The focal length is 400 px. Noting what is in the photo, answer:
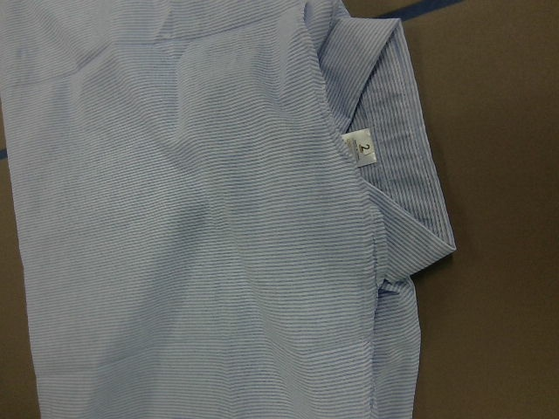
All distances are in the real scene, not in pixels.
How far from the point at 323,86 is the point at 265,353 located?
19.8 centimetres

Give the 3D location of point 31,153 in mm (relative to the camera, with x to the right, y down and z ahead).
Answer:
(-246, -54, 397)

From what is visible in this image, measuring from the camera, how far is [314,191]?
0.879 ft

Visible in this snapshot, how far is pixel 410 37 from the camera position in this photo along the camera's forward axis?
0.941 feet

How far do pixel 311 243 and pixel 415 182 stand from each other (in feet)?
0.275

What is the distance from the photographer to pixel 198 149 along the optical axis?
312 millimetres

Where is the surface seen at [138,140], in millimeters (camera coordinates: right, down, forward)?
(-123, -59, 349)

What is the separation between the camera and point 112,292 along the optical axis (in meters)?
0.342

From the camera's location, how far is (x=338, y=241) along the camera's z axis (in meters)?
0.261

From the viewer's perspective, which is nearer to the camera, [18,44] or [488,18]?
[488,18]

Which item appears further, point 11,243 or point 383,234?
point 11,243

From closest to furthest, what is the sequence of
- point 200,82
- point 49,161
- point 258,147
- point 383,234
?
point 383,234 → point 258,147 → point 200,82 → point 49,161

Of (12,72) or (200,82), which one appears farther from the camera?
(12,72)

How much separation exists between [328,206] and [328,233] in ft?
0.058

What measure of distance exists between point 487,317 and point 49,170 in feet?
1.292

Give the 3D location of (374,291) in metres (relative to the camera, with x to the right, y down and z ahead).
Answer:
(0.060, 0.054, 0.261)

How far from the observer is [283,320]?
0.275m

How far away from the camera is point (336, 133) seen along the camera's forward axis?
0.864 ft

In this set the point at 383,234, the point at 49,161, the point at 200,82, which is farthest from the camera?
the point at 49,161

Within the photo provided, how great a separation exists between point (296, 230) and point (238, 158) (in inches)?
2.72

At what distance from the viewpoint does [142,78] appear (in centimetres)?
34.6

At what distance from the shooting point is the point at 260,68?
0.987 ft

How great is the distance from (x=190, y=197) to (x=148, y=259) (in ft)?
0.208
